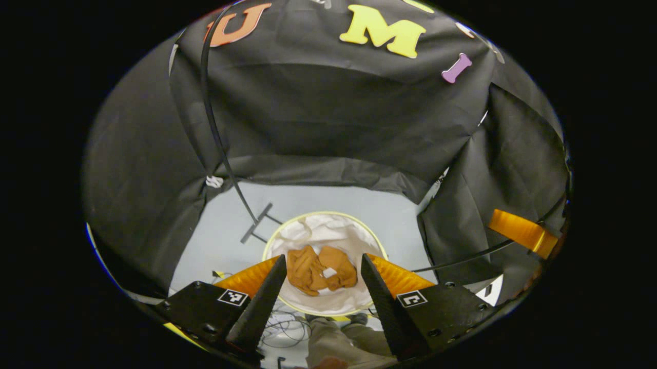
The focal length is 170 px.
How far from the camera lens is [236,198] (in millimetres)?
1056

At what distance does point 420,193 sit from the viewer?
109.6 centimetres

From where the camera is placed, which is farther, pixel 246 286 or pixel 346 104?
pixel 346 104

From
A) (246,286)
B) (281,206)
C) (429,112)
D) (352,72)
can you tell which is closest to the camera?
(246,286)

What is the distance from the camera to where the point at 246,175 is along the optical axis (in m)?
1.046

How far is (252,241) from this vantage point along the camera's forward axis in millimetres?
865

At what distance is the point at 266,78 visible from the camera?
0.480 metres

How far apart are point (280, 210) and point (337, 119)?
0.718m

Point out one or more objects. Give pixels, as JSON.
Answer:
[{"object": "white hamper", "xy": [328, 232]}, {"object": "laundry hamper", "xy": [377, 243]}, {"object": "brown clothes", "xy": [321, 269]}]

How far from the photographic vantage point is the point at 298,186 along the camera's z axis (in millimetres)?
1168

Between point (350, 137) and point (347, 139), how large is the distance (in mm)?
21

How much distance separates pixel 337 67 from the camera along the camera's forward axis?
459mm

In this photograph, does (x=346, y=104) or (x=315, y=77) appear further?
(x=346, y=104)

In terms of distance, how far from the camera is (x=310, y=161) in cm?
94.4

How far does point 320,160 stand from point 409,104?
59.4 cm

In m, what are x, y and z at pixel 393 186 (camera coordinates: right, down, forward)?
(0.482, -0.005, 1.122)

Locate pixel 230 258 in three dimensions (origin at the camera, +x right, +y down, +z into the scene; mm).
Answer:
(-563, 471, 753)

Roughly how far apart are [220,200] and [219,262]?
51.3 cm
